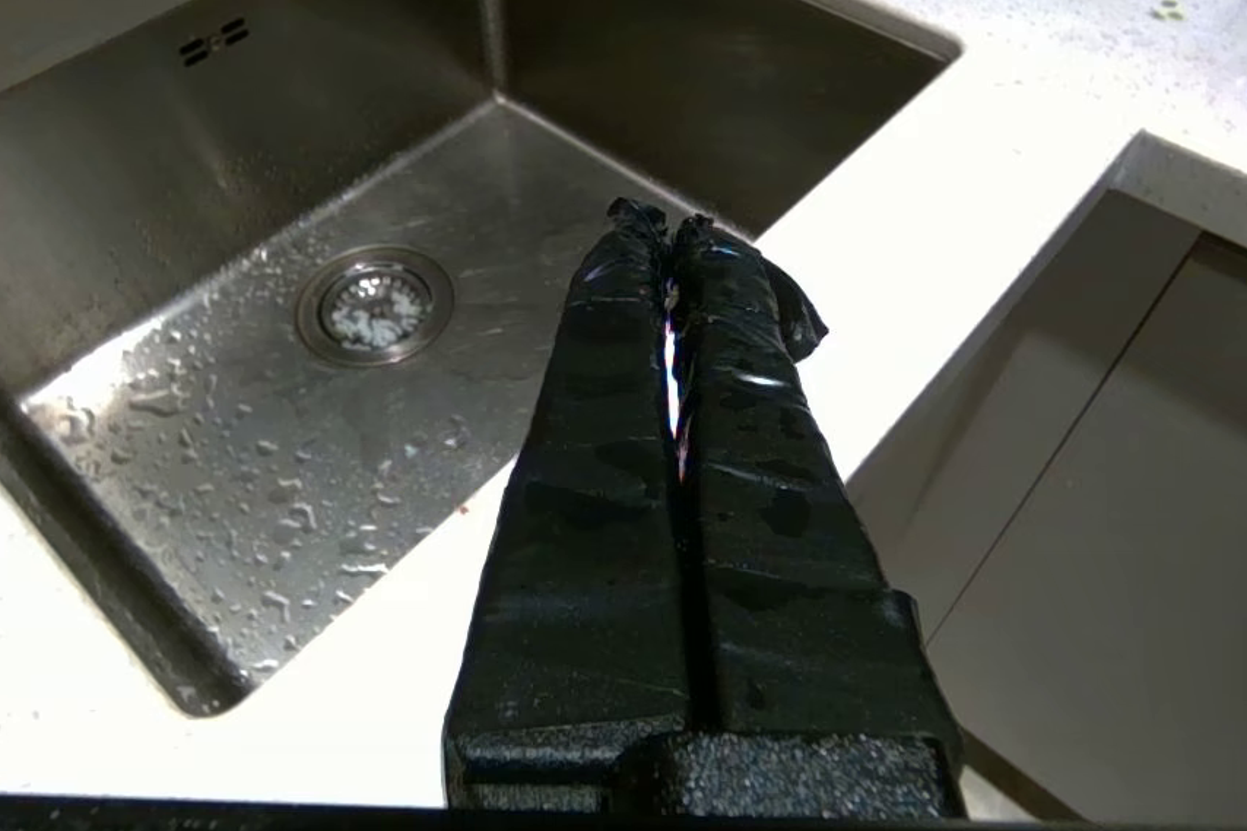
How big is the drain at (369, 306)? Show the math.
True span ~ 11.4 cm
Opposite edges: (295, 306), (451, 306)
Span in the image = 451 - 295 = 156 px
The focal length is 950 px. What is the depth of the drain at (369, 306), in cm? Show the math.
Distance = focal length * true span / span in the image = 950 * 11.4 / 156 = 69.4 cm
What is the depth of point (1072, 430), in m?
0.638
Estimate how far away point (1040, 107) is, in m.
0.487
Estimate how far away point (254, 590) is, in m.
0.556
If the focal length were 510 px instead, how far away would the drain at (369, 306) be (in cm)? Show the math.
Distance = focal length * true span / span in the image = 510 * 11.4 / 156 = 37.3 cm
